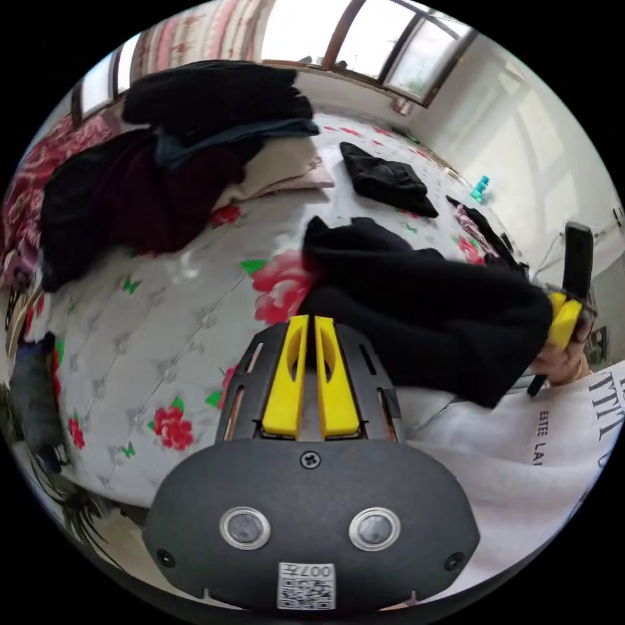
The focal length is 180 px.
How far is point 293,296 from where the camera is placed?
316 millimetres

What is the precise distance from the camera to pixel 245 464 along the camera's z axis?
0.04 m

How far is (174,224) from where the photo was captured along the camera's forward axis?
0.28 metres

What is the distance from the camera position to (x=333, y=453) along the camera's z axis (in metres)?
0.05

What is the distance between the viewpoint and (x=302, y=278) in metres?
0.33

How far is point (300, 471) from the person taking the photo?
0.141ft

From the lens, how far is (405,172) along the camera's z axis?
0.50m
